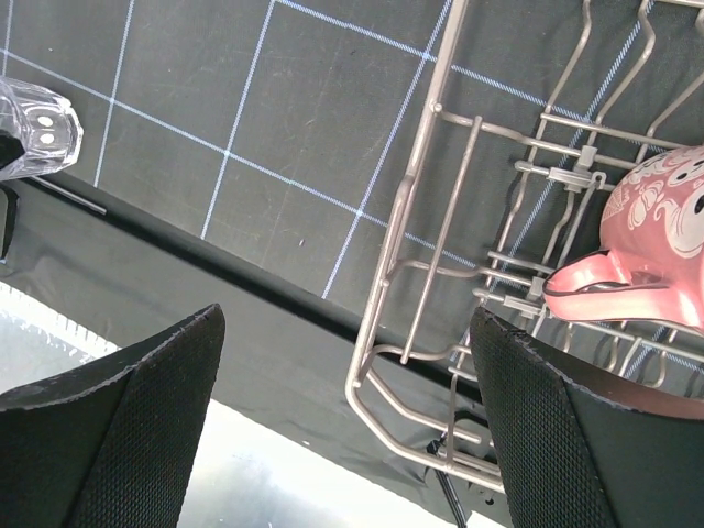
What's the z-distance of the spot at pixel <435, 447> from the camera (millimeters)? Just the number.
319
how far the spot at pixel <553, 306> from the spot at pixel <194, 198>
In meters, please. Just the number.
0.261
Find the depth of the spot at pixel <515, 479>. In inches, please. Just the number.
4.2
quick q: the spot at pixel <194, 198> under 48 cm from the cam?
yes
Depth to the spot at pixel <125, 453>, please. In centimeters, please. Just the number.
8.4
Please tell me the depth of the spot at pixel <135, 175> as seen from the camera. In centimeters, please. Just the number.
33.8
